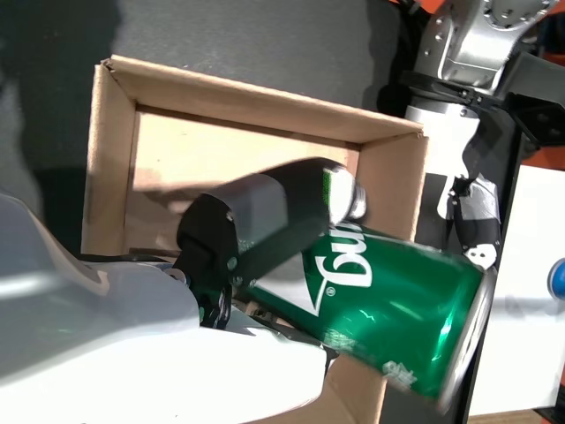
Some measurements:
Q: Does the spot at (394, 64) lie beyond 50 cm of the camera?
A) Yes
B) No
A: B)
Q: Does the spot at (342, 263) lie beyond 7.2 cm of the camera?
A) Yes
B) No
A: A)
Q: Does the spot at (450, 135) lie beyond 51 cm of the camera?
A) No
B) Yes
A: A)
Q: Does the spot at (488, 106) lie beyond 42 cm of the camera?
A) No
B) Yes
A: A)
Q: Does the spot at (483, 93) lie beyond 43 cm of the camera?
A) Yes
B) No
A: B)
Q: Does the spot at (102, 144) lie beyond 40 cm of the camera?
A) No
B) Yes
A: A)
